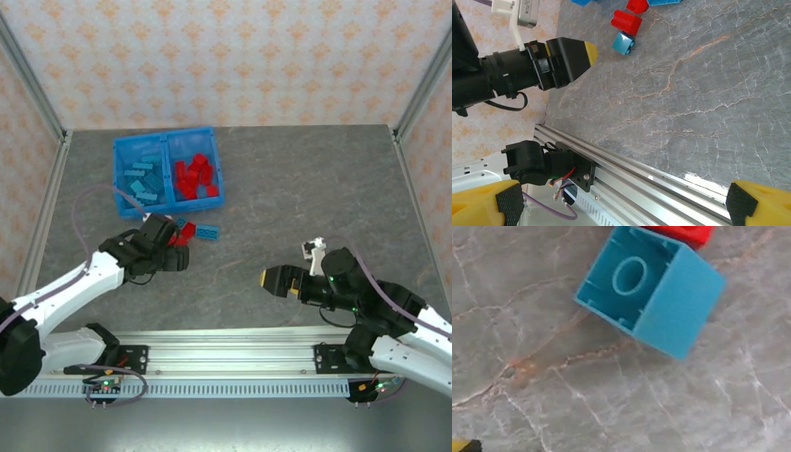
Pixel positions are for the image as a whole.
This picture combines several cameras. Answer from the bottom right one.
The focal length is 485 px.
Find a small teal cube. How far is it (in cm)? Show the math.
Location: (649, 290)
Edges: (598, 256), (706, 317)
Span in pixels = sqrt((706 - 598)^2 + (317 - 256)^2) = 124 px
Physical span ≈ 4.1 cm
Depth = focal length * physical span / span in pixels = 485 * 4.1 / 124 = 16.0 cm
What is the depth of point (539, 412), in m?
0.169
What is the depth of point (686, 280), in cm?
14.9
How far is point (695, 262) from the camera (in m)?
0.150
